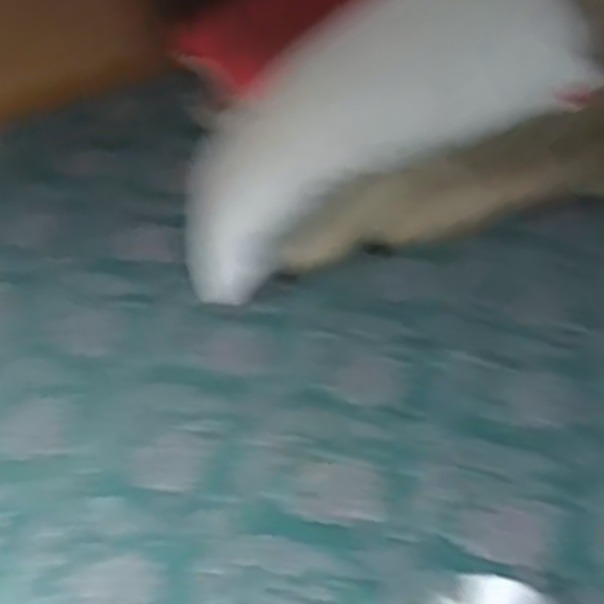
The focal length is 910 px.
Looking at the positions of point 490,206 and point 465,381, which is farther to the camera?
point 490,206

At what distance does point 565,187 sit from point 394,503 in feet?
2.364

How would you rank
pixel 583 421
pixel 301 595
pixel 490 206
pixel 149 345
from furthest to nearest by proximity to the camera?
pixel 490 206
pixel 149 345
pixel 583 421
pixel 301 595

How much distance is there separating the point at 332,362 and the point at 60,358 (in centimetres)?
40.6

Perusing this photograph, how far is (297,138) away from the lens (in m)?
1.360

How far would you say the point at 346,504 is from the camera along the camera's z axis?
1.106 metres

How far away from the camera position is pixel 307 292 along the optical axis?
1470 millimetres

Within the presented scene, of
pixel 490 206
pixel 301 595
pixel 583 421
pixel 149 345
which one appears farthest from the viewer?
pixel 490 206

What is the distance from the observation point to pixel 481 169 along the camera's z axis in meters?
1.417

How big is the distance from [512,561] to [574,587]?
72 mm

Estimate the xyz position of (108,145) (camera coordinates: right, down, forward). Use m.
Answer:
(-0.365, -0.290, 1.741)

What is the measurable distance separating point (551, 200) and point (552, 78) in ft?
1.021

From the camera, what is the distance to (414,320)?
1392 mm

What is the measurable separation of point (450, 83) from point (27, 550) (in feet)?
2.782

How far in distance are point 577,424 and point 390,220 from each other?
17.77 inches

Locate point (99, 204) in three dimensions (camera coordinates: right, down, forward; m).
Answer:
(-0.354, -0.168, 1.602)

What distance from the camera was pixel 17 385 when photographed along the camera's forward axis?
1.306 metres

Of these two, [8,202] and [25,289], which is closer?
[25,289]

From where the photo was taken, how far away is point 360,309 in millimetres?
1426

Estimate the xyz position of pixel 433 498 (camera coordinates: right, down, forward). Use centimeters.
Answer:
(16.0, 24.0, 110.4)

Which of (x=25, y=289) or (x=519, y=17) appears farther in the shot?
(x=25, y=289)

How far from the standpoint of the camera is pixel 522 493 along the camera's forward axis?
1107 millimetres

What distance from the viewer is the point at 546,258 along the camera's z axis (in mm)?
1478
